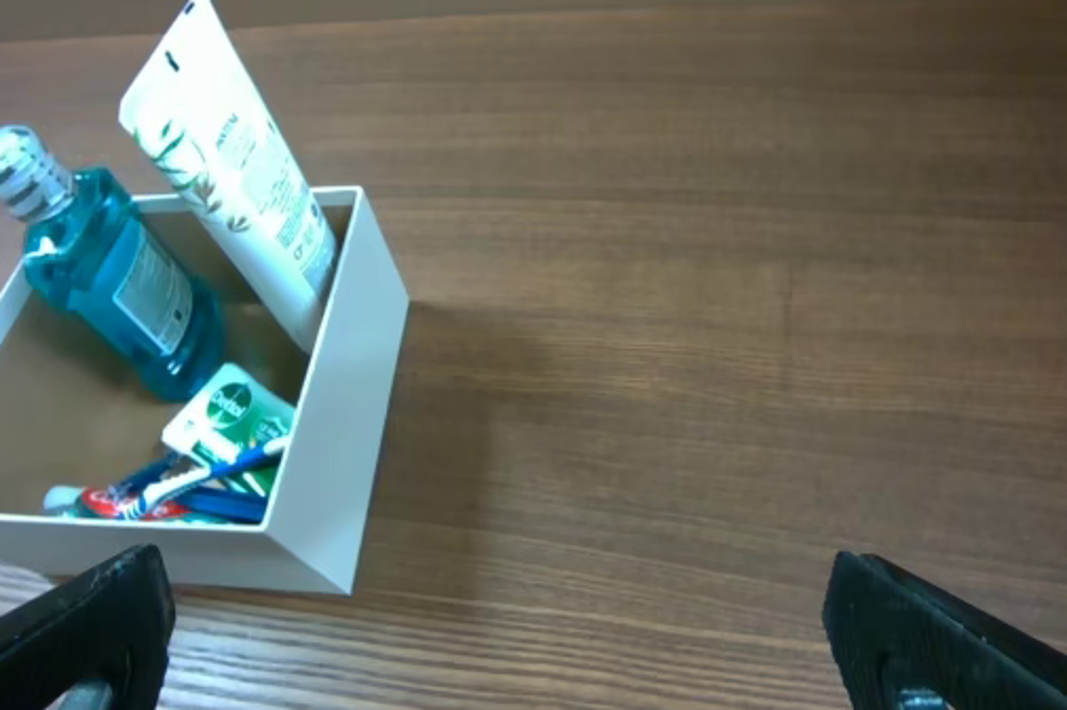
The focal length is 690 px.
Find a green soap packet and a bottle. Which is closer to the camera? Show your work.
Green soap packet: pixel (233, 417), depth ~ 37.7 cm
Bottle: pixel (102, 269), depth ~ 33.8 cm
Compare the depths: 33.8 < 37.7
Answer: bottle
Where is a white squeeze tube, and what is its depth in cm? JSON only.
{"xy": [195, 119], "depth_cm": 26.8}
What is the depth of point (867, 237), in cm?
42.5
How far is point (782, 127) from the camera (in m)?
0.488
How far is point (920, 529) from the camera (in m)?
0.325
